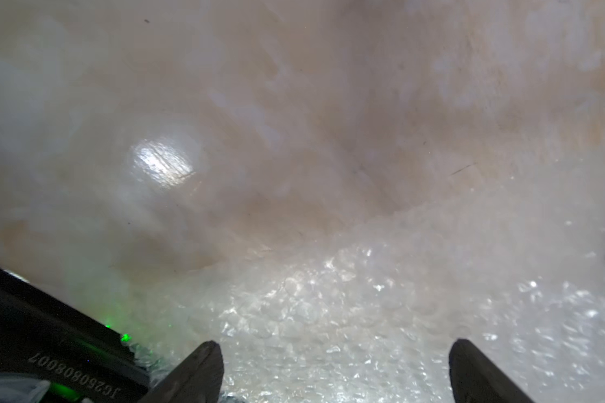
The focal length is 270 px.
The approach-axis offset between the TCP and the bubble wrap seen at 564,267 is 6.5 centimetres.
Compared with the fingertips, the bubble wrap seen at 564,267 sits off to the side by 13.6 centimetres right.
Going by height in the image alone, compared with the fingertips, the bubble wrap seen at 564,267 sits higher.
